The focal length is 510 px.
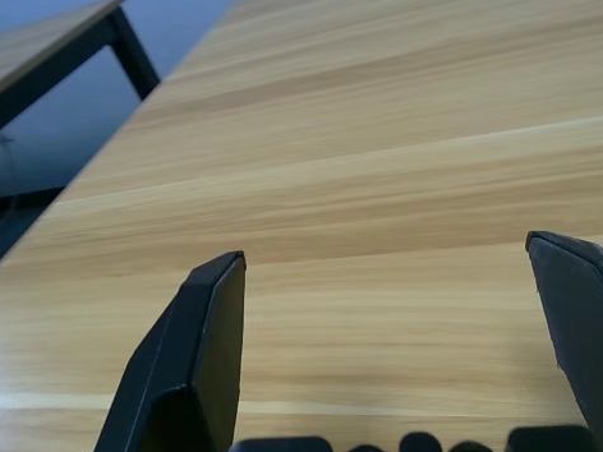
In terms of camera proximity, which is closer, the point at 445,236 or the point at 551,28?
the point at 445,236

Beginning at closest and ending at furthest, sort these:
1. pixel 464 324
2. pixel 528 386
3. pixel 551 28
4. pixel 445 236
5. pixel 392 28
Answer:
pixel 528 386 < pixel 464 324 < pixel 445 236 < pixel 551 28 < pixel 392 28

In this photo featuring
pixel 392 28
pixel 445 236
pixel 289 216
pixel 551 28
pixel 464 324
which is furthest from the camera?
pixel 392 28

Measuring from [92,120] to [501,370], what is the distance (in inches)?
77.67

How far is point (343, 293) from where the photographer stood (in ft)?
0.711

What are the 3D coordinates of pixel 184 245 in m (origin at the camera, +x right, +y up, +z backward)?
(-0.065, -0.011, -0.287)

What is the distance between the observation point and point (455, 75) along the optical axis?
1.094 ft

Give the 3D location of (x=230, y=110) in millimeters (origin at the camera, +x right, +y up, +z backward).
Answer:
(-57, 94, -417)

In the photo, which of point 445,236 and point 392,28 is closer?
point 445,236

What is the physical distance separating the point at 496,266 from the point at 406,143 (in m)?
0.110

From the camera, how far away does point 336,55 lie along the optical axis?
0.432 meters

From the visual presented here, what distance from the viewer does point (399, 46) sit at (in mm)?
402

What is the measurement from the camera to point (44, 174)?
7.023 feet

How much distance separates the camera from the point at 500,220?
0.222 m

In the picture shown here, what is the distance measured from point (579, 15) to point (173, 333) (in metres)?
0.373

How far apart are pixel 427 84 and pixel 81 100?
5.839 ft

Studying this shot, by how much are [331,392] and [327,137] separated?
18.7cm

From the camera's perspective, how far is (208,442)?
0.084 metres

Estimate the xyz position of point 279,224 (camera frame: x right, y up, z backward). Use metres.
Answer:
(-0.012, 0.001, -0.271)

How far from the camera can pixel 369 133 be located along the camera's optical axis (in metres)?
0.312

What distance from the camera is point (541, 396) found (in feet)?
0.501

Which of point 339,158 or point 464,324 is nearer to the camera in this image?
point 464,324

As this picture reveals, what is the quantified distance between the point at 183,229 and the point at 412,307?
0.157 metres
